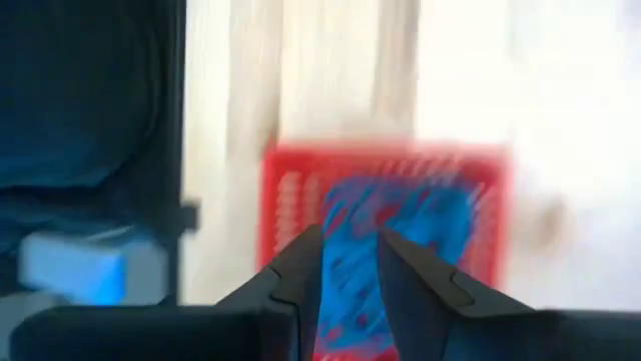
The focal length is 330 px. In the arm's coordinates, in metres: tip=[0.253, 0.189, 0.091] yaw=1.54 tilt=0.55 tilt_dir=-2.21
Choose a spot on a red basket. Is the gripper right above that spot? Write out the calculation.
Red basket: pixel (305, 168)
Where the gripper would land: (402, 211)
Gap right in the picture ≈ -0.055 m
Gap up in the picture ≈ 0.022 m
Picture right, in the arm's axes = (cos(yaw), sin(yaw)) = (cos(1.54), sin(1.54)) = (0.031, 1.000)
Picture up, in the arm's axes = (-sin(yaw), cos(yaw)) = (-1.000, 0.031)
Move = gap right × picture right + gap up × picture up = -0.055 × (0.031, 1.000) + 0.022 × (-1.000, 0.031) = (-0.024, -0.054) m
New position = tip + move = (0.253, 0.189) + (-0.024, -0.054) = (0.229, 0.135) m
Distance to move = √((-0.024)² + (-0.054)²) = 0.059 m
Lined up (within 0.02 m)? 0.059 ≥ 0.02, so no
